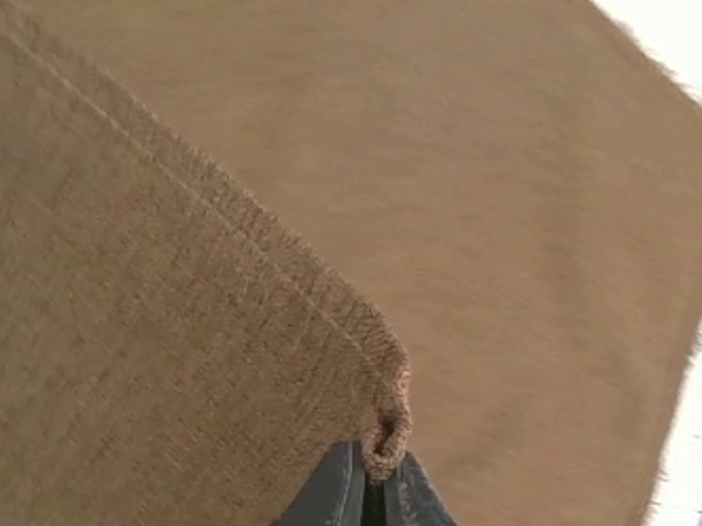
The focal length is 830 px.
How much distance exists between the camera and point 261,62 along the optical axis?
30.9 cm

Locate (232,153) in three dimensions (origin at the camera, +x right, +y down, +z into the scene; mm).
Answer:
(-41, -37, 300)

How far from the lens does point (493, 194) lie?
35.4 cm

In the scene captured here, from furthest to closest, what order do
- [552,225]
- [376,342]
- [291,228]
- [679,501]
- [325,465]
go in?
[679,501] > [552,225] > [291,228] > [376,342] > [325,465]

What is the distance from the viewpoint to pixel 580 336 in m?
0.371

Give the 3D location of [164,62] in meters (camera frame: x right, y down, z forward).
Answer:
(-0.062, -0.066, 0.292)

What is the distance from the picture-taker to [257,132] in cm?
30.5

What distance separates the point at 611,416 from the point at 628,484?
0.035m

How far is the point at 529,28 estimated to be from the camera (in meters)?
0.370

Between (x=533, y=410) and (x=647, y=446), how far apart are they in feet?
0.244

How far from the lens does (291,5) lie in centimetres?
31.6

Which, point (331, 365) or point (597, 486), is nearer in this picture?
point (331, 365)

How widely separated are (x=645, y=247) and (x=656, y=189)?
29 mm

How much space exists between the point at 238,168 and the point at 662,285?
0.219 metres

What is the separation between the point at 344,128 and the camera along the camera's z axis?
322mm

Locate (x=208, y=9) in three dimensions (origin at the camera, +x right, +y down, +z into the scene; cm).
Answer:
(-4.9, -8.6, 30.1)

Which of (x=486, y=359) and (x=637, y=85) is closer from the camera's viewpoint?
(x=486, y=359)

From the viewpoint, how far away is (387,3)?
0.336 meters

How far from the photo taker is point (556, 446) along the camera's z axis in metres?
0.360

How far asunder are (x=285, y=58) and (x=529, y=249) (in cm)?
13.0

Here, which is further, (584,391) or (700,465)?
(700,465)

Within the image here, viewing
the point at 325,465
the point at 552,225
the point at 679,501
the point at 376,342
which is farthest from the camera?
the point at 679,501

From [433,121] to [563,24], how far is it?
8.7cm
